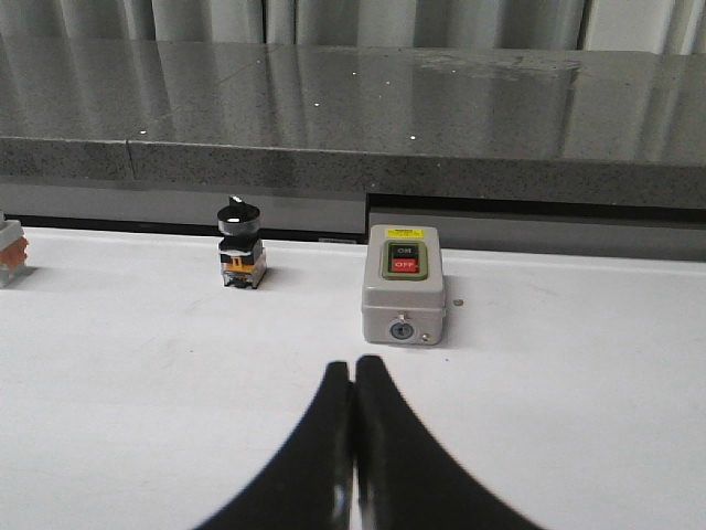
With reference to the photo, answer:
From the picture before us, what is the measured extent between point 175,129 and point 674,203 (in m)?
0.459

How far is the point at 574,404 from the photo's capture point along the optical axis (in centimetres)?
34.5

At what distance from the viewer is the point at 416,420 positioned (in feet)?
0.287

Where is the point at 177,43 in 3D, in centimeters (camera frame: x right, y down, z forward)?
(-32.4, -39.2, 103.0)

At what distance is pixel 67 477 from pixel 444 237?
1.181ft

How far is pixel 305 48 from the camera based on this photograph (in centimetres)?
99.8

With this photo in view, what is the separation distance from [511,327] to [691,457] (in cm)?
14.0

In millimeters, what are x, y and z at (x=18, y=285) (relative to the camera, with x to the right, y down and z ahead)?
(-281, 28, 464)

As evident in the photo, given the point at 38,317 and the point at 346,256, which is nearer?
the point at 38,317

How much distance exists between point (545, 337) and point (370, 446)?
1.165 ft

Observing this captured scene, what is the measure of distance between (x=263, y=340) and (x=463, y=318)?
15.6cm

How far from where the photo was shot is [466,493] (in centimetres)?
6.7

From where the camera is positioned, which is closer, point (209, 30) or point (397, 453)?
point (397, 453)

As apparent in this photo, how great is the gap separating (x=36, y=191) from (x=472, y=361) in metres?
0.454

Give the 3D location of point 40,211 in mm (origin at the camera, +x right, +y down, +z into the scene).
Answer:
(-317, -42, 561)

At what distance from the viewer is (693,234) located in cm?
49.4

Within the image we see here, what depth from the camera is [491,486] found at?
293 millimetres

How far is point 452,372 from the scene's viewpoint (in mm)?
370

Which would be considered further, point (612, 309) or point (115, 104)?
point (115, 104)

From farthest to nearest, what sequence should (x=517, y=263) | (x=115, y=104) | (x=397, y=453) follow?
1. (x=115, y=104)
2. (x=517, y=263)
3. (x=397, y=453)

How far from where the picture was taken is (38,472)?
0.984ft

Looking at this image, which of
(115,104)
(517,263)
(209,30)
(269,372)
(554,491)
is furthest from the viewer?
(209,30)

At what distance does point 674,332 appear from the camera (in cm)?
41.0
